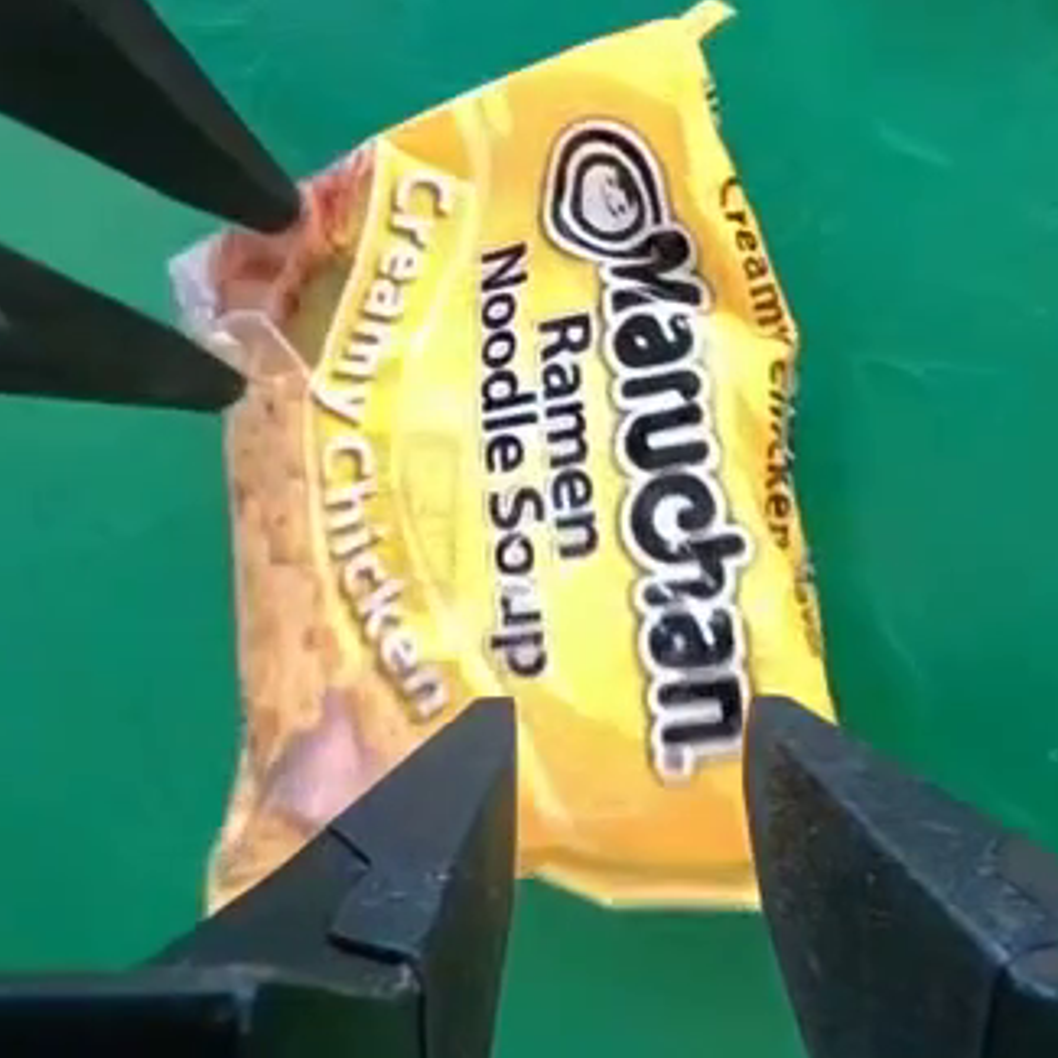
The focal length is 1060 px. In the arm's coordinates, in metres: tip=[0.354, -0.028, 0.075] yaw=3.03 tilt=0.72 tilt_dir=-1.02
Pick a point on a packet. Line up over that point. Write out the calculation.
Packet: pixel (506, 333)
Spot straight below the gripper: (830, 760)
Offset right in the image ≈ -0.035 m
Offset up in the image ≈ 0.063 m
Image right, in the arm's axes = (cos(yaw), sin(yaw)) = (cos(3.03), sin(3.03)) = (-0.994, 0.111)
Image up, in the arm's axes = (-sin(yaw), cos(yaw)) = (-0.111, -0.994)
Move = offset right · image right + offset up · image up = -0.035 · (-0.994, 0.111) + 0.063 · (-0.111, -0.994) = (0.028, -0.067) m
New position = tip + move = (0.354, -0.028) + (0.028, -0.067) = (0.382, -0.095) m
Distance to move = √(0.028² + (-0.067)²) = 0.073 m
Lined up already (within 0.02 m)? 0.073 ≥ 0.02, so no
